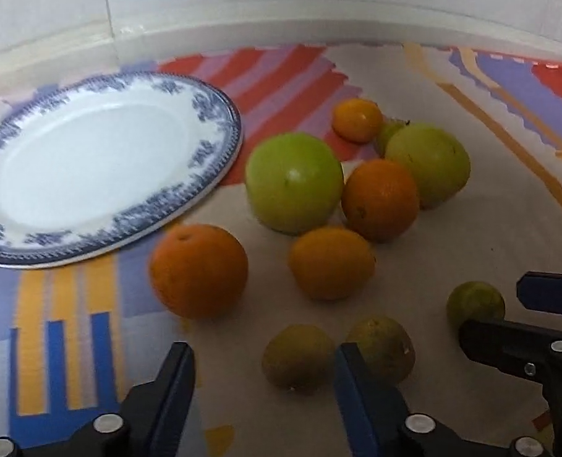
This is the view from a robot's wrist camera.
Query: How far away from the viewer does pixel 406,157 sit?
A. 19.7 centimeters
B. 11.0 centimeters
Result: A.
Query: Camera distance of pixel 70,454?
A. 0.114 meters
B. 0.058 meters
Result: B.
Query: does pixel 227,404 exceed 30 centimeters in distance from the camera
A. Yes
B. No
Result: B.
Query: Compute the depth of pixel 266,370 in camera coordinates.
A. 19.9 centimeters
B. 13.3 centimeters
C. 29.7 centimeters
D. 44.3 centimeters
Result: B.
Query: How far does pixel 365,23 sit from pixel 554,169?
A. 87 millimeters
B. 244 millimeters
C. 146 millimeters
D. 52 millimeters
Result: B.
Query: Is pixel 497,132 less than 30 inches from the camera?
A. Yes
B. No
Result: A.
